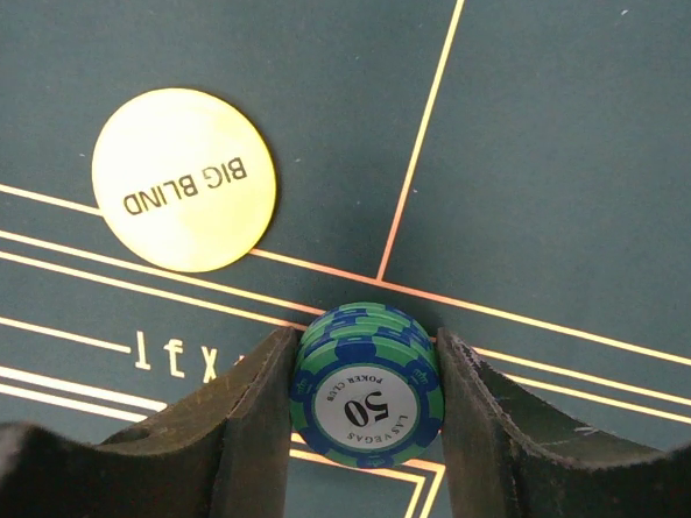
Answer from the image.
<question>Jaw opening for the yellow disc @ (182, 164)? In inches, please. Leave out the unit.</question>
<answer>1.9</answer>
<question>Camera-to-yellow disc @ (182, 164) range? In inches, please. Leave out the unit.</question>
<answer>5.2</answer>
